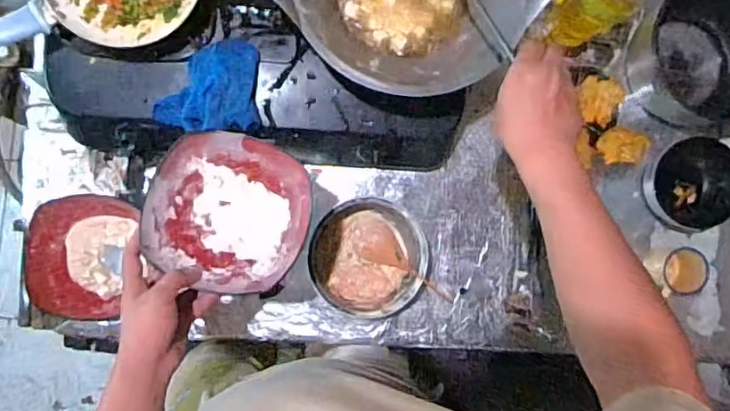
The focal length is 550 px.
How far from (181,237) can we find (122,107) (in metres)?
0.252

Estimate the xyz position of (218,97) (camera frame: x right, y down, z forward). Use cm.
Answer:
(-19.5, -14.4, 73.3)

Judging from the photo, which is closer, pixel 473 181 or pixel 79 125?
pixel 79 125

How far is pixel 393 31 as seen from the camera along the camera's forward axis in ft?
2.468

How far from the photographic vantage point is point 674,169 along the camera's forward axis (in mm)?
915

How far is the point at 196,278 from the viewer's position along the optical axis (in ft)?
2.066

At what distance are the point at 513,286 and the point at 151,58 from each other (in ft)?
2.185

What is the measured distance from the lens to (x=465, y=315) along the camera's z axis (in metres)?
0.925

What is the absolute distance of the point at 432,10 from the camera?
76.0cm

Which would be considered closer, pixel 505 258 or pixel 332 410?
pixel 332 410

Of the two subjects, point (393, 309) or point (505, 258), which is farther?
point (505, 258)

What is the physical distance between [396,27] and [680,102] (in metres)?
0.563

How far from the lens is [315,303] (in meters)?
0.898

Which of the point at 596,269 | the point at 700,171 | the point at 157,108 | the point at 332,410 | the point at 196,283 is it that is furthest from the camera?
the point at 700,171

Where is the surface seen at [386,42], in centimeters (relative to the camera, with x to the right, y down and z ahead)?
(3.0, -22.2, 74.8)

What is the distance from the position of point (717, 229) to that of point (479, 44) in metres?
0.563

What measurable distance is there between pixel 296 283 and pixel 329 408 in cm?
49.8

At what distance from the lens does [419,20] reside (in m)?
0.757

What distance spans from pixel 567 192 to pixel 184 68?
0.526 m

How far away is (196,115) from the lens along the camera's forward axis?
0.731 meters

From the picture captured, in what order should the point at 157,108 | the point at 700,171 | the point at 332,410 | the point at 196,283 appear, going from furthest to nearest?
the point at 700,171 → the point at 157,108 → the point at 196,283 → the point at 332,410

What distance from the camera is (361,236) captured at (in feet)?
2.931

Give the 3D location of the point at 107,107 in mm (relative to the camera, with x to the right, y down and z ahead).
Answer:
(-367, -140, 786)
